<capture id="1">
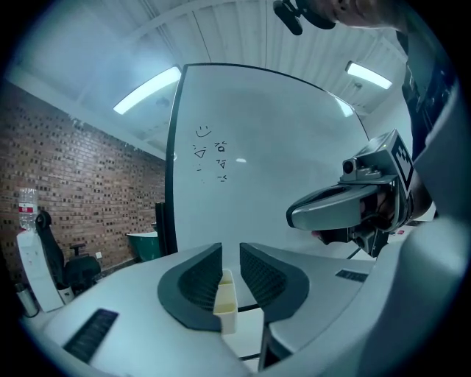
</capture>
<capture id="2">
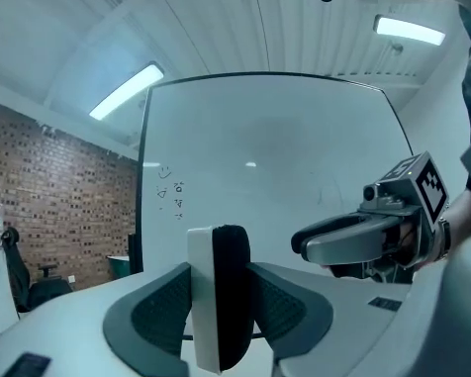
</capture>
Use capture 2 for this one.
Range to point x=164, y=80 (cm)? 157.9
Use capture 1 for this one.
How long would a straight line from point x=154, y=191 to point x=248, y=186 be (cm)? 305.3
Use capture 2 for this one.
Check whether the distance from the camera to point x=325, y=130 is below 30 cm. no
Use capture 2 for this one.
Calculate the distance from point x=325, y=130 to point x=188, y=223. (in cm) 53.7
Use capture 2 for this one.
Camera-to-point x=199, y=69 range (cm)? 155.1
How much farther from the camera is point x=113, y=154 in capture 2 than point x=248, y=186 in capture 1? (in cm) 194.6
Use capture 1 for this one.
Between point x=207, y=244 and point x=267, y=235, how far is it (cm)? 14.3
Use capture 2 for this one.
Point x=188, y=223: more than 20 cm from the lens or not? yes
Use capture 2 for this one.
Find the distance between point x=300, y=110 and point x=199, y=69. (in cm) 176.2
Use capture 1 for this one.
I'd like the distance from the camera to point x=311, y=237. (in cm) 26.8
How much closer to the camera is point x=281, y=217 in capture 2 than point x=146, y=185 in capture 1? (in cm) 187.3
